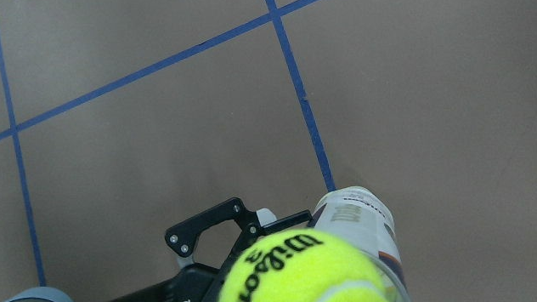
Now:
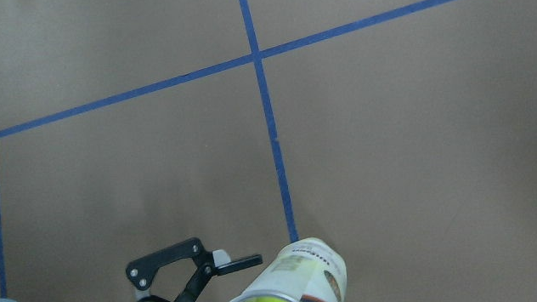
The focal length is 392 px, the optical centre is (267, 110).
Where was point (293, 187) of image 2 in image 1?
[328, 146]
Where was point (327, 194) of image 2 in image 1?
[365, 149]
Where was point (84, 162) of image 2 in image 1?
[109, 144]
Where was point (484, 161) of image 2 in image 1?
[535, 95]
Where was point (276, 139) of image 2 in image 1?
[305, 98]
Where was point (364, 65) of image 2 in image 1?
[392, 8]
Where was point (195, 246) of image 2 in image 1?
[236, 206]
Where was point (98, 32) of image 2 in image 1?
[109, 11]
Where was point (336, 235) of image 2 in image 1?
[379, 191]
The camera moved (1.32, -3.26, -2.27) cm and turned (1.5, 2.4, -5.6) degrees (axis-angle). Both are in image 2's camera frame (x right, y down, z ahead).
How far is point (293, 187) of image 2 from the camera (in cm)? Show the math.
In image 1: (328, 146)
Lens distortion: small
Corrected for the turn = (328, 146) rotated by (-1.5, -2.4, 5.6) degrees = (307, 161)
Shift in y = 161 - 187 = -26 px
Pixels from centre = 161 - 110 = 51 px
Depth = (focal length * move down - pixels from centre * move ahead) / shift = (392 * (-3.26) - 51 * (-2.27)) / (-26) = (-1277.92 - (-115.77)) / (-26) = -1162.15 / (-26) = 44.7 cm
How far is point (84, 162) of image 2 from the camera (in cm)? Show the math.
In image 1: (109, 144)
Lens distortion: small
Corrected for the turn = (109, 144) rotated by (-1.5, -2.4, 5.6) degrees = (86, 138)
Shift in y = 138 - 162 = -24 px
Pixels from centre = 138 - 110 = 28 px
Depth = (focal length * move down - pixels from centre * move ahead) / shift = (392 * (-3.26) - 28 * (-2.27)) / (-24) = (-1277.92 - (-63.56)) / (-24) = -1214.36 / (-24) = 50.6 cm
